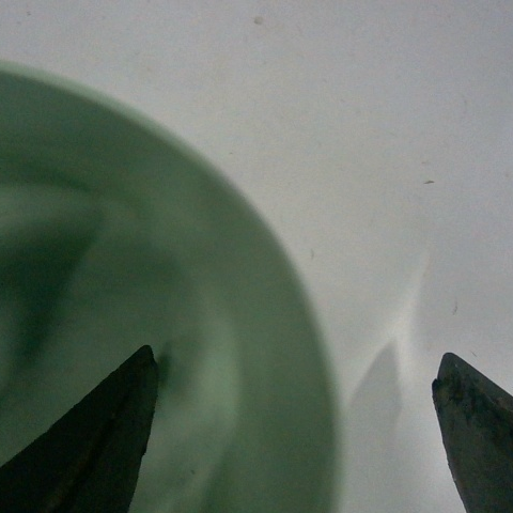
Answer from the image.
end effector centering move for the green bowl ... Left 2 inches / up 1 inch
